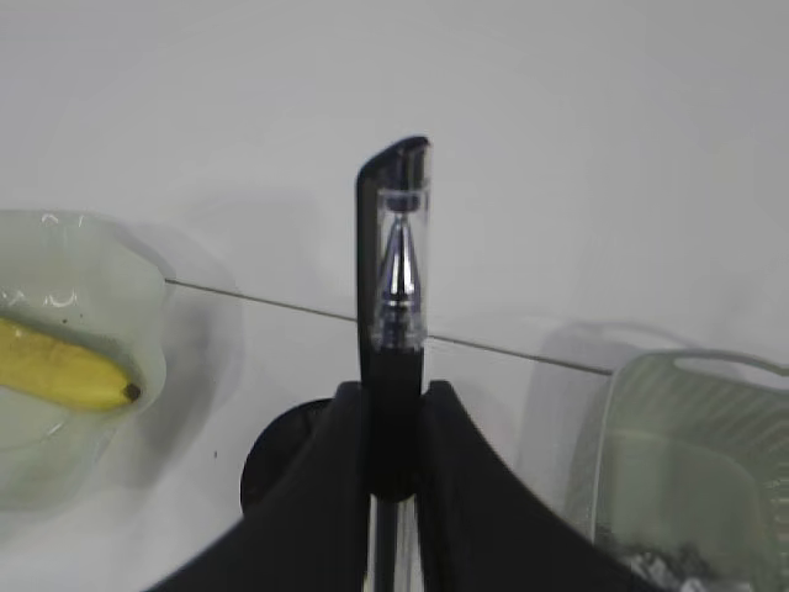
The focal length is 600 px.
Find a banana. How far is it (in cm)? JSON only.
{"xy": [61, 366], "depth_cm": 37.4}
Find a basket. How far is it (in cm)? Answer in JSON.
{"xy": [692, 419], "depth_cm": 39.7}
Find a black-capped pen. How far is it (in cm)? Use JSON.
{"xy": [395, 273], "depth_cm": 10.5}
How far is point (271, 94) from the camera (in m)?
0.571
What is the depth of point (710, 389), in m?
0.368
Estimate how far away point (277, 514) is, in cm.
7.4
